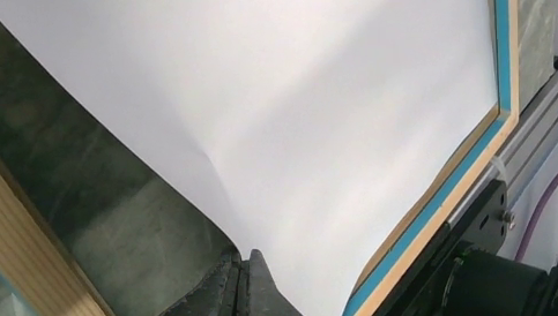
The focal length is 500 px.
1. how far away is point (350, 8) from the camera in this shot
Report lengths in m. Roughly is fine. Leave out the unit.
0.24
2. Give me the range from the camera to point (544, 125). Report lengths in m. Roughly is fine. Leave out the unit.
0.50
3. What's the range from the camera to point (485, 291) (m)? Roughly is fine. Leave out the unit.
0.34
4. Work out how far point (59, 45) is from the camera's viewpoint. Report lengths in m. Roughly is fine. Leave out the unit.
0.15
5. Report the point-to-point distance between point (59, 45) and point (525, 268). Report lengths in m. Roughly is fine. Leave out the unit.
0.32
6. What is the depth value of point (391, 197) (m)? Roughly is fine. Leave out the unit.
0.30
